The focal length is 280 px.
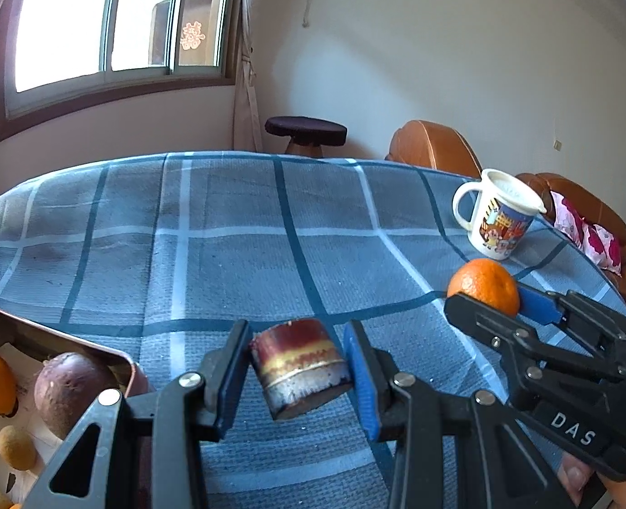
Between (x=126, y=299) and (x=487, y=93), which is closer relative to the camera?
(x=126, y=299)

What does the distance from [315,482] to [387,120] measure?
94.85 inches

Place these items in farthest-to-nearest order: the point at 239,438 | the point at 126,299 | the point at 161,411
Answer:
the point at 126,299 > the point at 239,438 > the point at 161,411

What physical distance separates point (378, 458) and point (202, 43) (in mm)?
2246

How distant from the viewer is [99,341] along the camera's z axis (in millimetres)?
141

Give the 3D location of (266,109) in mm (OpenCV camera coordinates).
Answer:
(-395, -1293, 2207)

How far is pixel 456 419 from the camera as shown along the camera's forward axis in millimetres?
63

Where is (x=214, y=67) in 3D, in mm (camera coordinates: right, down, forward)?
(-703, -1383, 1617)

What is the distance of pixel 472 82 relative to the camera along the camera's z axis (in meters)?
1.691

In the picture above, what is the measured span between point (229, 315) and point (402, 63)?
237.5 cm

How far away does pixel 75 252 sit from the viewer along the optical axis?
0.626 ft

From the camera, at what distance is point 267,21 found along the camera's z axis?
1.731 meters

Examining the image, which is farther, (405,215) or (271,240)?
(405,215)

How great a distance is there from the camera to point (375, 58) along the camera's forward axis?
180.1 cm

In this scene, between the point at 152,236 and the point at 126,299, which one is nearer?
the point at 126,299

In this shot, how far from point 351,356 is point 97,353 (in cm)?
11.7

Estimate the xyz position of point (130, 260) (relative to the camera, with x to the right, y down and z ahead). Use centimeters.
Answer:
(-15.5, 0.5, 20.0)

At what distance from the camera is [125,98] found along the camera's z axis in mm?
929

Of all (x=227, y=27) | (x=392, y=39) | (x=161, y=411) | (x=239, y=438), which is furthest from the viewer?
(x=392, y=39)

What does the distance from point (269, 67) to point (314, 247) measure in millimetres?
2381

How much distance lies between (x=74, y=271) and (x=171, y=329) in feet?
0.413

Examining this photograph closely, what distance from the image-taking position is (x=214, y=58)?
1.611 metres

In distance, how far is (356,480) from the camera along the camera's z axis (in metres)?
0.107
